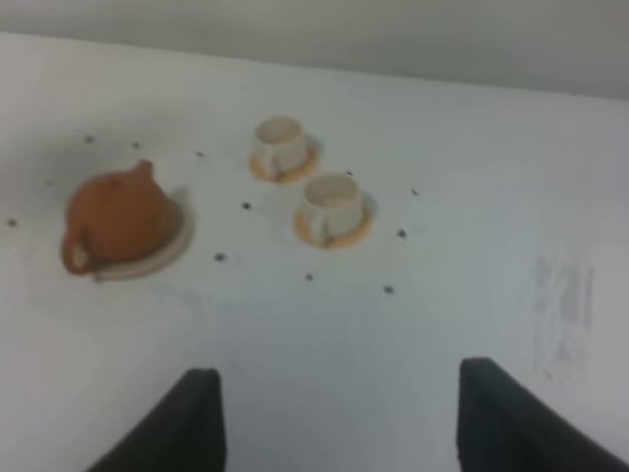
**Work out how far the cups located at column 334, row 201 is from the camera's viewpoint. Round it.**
58cm

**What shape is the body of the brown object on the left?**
Rounded, like a ball

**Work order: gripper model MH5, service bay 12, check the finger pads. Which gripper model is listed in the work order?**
The work order lists gripper model MH5.

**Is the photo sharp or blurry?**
The photo is somewhat blurry, with soft edges on the objects.

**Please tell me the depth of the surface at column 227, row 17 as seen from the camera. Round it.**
83cm

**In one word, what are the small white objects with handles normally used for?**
Drinking

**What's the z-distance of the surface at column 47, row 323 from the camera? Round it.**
52cm

